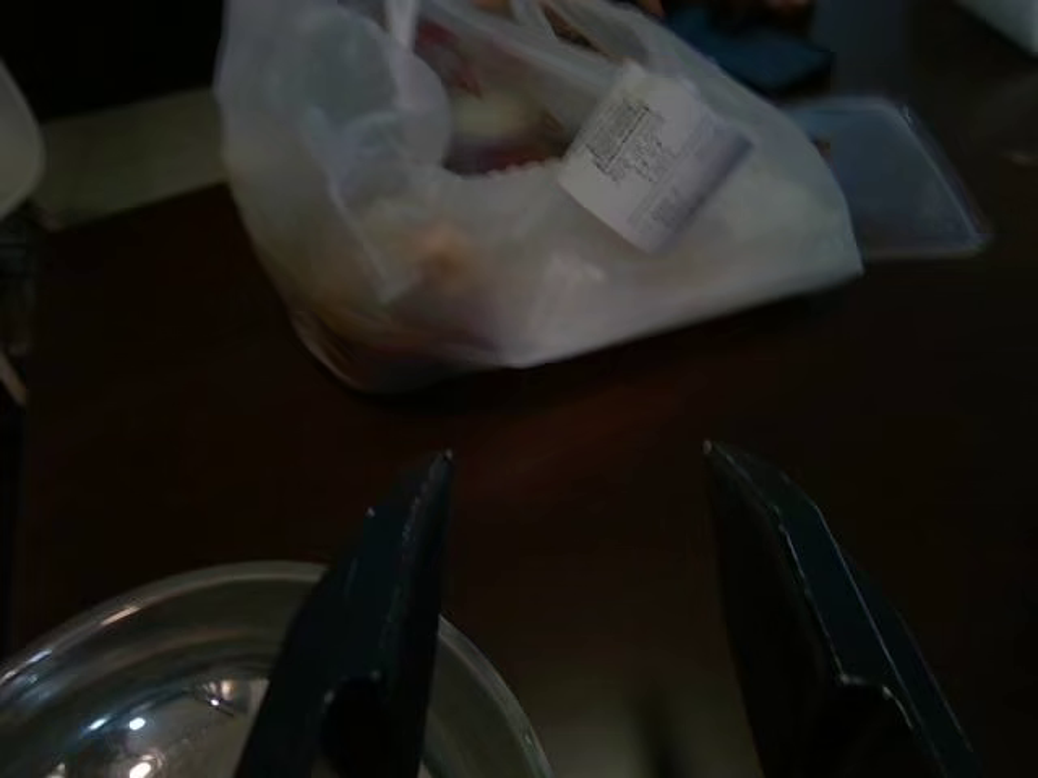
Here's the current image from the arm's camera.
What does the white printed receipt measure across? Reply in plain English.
The white printed receipt is roughly 0.056m across.
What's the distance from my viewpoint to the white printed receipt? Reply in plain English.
The distance between the lens and the white printed receipt is 0.237m.
